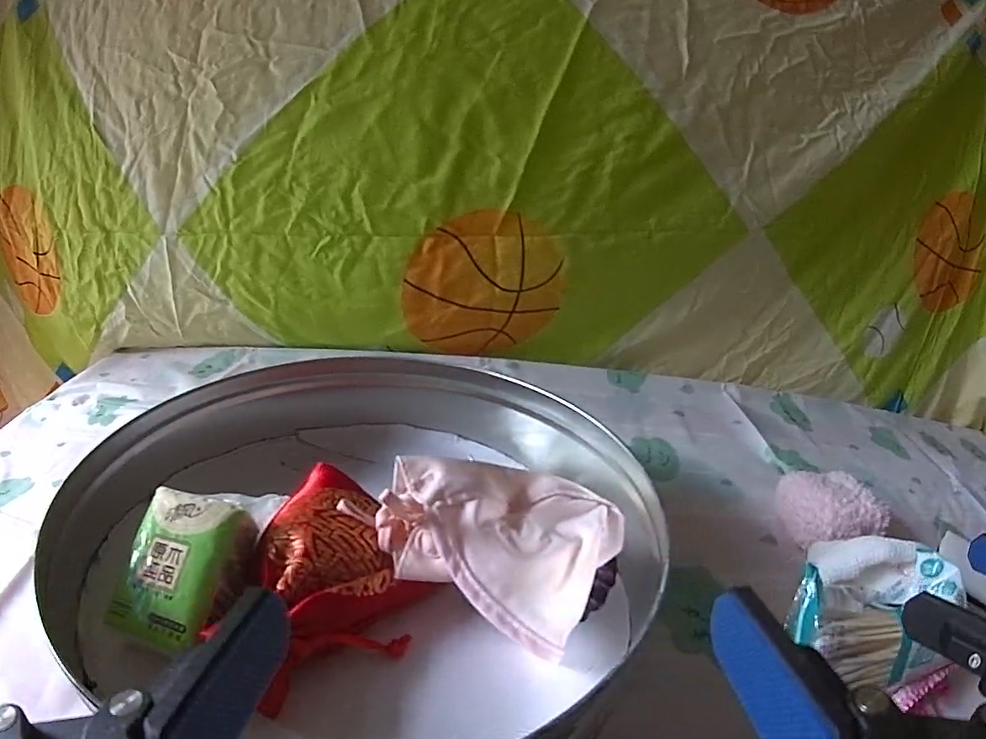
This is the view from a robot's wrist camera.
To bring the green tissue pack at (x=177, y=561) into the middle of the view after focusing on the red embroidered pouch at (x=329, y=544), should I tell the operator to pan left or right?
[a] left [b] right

a

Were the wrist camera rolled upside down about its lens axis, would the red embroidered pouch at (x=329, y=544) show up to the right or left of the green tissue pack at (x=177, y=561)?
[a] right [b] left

b

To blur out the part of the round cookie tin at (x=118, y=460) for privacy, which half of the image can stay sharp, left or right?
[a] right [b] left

a

